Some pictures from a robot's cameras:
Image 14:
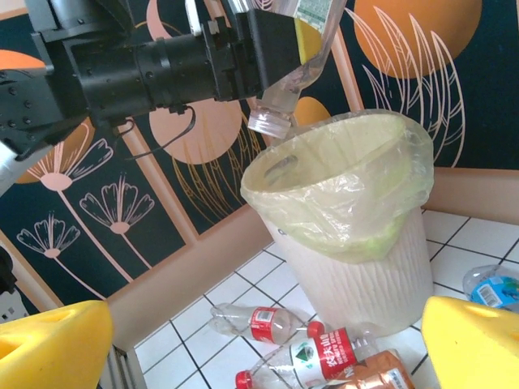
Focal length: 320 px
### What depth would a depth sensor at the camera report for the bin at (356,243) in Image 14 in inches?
Maybe 15.0 in.

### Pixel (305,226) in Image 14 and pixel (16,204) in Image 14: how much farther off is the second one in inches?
Pixel (16,204) in Image 14 is farther by 10.5 in.

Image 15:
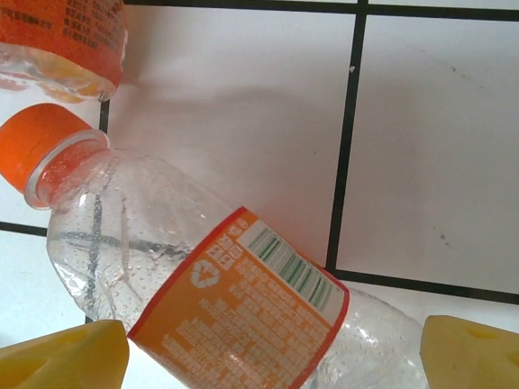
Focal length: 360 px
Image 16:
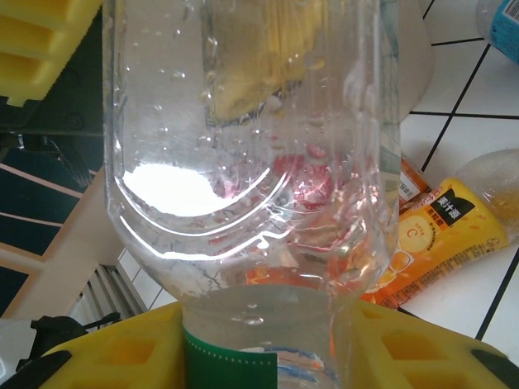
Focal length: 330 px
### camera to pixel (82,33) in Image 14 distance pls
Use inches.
Its depth is about 9.4 in.

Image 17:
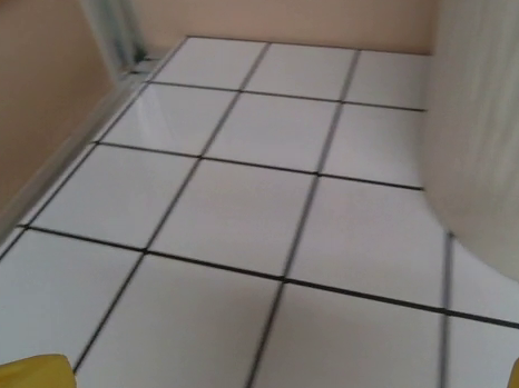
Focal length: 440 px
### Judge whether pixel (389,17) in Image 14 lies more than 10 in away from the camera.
Yes.

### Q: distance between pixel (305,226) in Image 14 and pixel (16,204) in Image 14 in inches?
Roughly 24.5 in in a straight line.

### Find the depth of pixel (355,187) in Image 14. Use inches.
Close to 14.2 in.

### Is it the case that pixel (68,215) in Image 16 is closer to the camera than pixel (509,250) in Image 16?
No.

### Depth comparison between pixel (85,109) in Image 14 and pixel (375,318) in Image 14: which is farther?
Pixel (375,318) in Image 14 is farther.

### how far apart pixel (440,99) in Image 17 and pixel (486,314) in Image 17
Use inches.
Approximately 5.2 in.

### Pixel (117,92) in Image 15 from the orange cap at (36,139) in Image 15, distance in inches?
The distance is about 2.1 in.

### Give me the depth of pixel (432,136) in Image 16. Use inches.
About 13.2 in.

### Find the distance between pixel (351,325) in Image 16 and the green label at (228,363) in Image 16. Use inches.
roughly 1.1 in

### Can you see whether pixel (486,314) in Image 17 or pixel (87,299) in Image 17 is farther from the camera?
I think pixel (87,299) in Image 17.

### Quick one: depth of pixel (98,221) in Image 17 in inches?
Pixel (98,221) in Image 17 sits about 13.0 in away.

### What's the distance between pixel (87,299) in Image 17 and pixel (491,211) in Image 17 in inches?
Close to 10.0 in.

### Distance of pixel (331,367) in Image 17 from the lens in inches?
Pixel (331,367) in Image 17 sits about 9.2 in away.

